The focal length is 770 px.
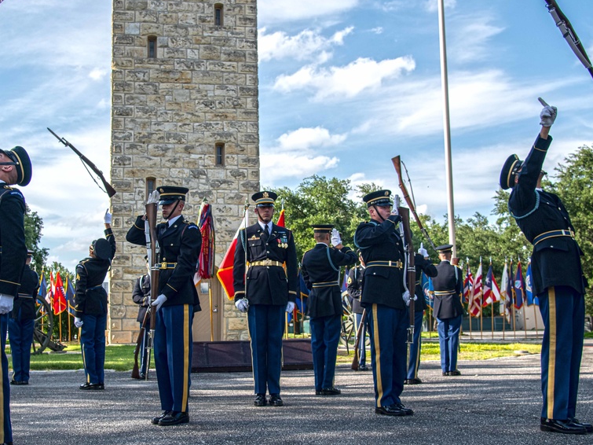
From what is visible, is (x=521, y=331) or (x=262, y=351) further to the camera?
(x=521, y=331)

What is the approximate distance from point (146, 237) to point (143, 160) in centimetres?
1938

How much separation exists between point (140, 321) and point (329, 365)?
5.05 metres

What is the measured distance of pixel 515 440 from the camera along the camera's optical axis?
5.74m

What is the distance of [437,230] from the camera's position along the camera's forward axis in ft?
242

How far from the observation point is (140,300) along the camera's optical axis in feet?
42.6

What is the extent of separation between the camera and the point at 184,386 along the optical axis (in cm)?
704

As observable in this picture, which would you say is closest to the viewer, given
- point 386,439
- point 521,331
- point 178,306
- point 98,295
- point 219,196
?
point 386,439

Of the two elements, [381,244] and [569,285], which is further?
[381,244]

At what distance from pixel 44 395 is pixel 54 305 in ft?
67.0

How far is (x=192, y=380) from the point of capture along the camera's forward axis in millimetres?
12200

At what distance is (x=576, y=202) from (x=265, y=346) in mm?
43566

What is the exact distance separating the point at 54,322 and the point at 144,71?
1811cm

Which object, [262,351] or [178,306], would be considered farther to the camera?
[262,351]

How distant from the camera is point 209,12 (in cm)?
2758

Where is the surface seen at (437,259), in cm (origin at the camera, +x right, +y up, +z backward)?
(865, -230, -4770)

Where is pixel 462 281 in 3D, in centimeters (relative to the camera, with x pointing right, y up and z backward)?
(280, -101, -1314)

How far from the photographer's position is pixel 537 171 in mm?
6411

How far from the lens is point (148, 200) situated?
7.84 meters

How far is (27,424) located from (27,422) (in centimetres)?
17

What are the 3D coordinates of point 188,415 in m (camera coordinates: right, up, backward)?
(-1.02, -1.83, -7.26)

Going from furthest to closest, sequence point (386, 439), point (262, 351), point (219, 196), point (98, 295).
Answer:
point (219, 196), point (98, 295), point (262, 351), point (386, 439)

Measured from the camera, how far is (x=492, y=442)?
5665mm
